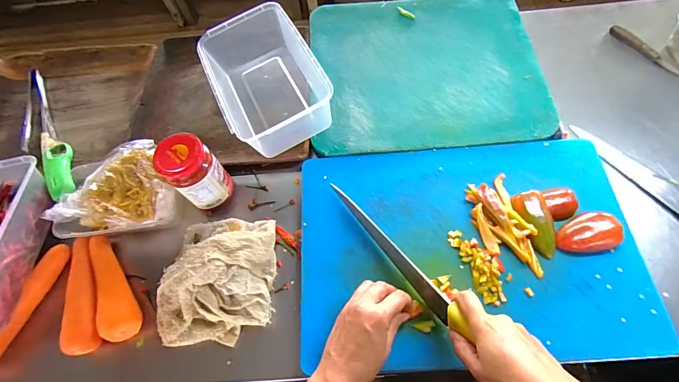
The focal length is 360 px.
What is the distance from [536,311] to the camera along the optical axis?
1.462ft

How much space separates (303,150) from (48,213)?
365 millimetres

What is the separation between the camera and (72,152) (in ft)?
1.99

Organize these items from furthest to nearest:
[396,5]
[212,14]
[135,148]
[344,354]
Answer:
[212,14]
[396,5]
[135,148]
[344,354]

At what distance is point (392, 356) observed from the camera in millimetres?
440

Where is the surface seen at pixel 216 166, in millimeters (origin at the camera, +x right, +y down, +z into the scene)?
(-173, -35, 507)

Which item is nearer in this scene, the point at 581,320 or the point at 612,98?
the point at 581,320

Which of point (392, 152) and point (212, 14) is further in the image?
point (212, 14)

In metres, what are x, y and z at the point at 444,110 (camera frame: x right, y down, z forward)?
(0.172, -0.132, 0.577)

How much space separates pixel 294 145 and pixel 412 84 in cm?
22.8

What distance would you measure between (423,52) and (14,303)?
0.72 metres

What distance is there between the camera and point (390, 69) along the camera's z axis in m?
0.62

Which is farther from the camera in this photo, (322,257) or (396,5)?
(396,5)

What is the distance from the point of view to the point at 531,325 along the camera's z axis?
0.44 metres

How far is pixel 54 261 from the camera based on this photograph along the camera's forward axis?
527mm

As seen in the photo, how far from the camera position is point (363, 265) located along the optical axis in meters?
0.49

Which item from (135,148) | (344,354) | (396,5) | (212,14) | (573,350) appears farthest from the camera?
(212,14)

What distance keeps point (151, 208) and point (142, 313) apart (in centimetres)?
14.5

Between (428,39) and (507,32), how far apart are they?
14.4cm

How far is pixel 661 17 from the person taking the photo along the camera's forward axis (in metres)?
0.65

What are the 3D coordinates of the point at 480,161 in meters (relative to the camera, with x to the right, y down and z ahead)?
(0.215, -0.046, 0.538)

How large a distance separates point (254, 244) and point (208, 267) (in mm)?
65

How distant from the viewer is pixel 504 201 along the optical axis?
0.50m
